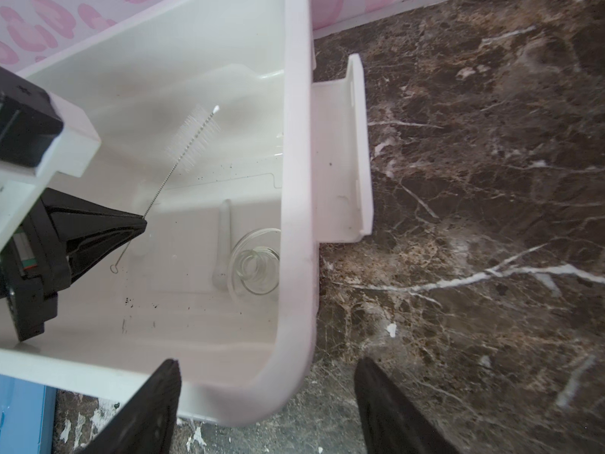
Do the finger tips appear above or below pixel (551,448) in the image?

above

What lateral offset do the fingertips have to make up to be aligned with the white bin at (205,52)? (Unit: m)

0.045 meters to the left

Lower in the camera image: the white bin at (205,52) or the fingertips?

the fingertips

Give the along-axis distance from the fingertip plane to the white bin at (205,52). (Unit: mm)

178 millimeters

